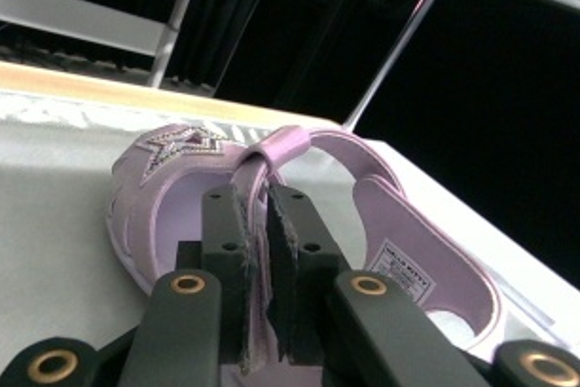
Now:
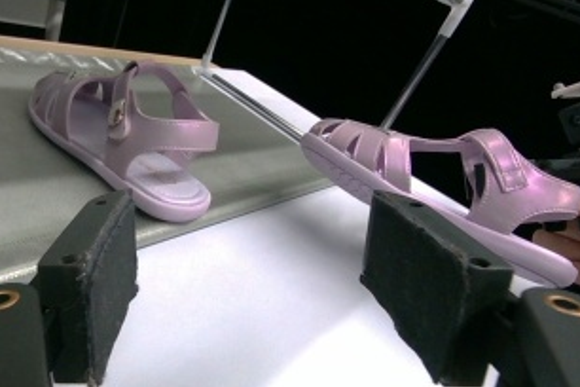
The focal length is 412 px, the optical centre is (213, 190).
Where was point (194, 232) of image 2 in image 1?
out of view
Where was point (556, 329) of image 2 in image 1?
on the gripper
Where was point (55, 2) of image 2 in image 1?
[169, 33]
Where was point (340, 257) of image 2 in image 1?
out of view
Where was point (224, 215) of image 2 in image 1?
out of view
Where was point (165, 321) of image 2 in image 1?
out of view
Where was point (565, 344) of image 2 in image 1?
on the gripper
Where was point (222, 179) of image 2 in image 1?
hidden
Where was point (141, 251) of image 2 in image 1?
out of view
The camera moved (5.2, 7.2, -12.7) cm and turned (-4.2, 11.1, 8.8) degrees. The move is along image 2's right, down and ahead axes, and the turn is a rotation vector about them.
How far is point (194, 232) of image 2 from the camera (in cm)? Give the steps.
In image 1: out of view, so can't triangulate
Depth by eye ≈ 26.5 cm
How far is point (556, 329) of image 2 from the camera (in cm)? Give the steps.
In image 1: it moves with the camera, so can't triangulate
Depth by eye ≈ 5.9 cm
